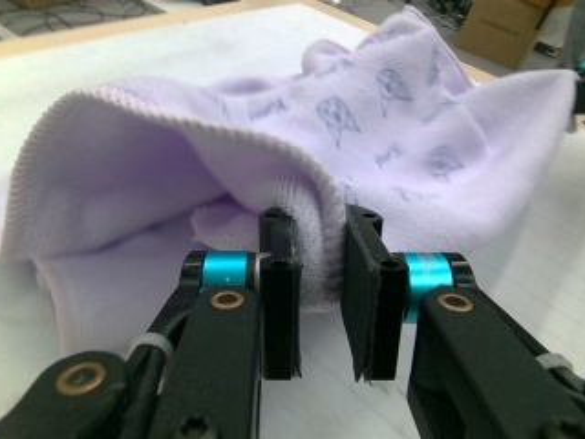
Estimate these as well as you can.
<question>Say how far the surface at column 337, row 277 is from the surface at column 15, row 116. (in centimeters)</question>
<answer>Looks like 25.0 centimeters.</answer>
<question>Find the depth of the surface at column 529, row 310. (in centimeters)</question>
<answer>The depth is 21.6 centimeters.</answer>
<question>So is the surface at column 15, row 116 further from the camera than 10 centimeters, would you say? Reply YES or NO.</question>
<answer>YES</answer>
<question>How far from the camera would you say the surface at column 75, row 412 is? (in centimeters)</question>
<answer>It's roughly 4.8 centimeters from the lens.</answer>
